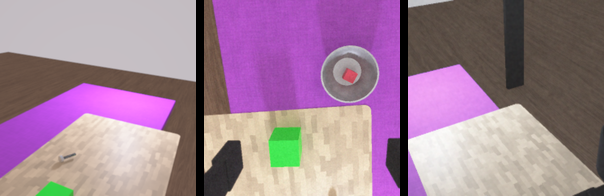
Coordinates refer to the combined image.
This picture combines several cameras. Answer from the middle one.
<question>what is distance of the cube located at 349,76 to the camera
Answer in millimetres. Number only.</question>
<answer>363</answer>
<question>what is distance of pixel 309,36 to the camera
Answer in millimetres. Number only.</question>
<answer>371</answer>
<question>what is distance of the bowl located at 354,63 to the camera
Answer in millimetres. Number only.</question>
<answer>375</answer>
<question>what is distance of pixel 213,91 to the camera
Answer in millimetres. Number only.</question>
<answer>1269</answer>
